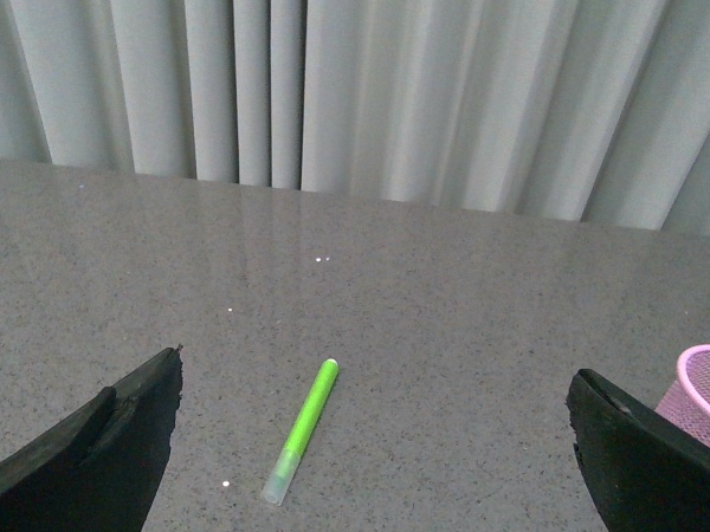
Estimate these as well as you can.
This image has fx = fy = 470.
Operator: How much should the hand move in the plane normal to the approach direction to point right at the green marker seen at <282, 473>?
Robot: 4.2 cm to the left, 21.5 cm down
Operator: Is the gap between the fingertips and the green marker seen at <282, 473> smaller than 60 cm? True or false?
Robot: true
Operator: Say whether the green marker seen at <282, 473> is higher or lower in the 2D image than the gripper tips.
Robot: lower
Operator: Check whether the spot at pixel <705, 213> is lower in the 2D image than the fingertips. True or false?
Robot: false
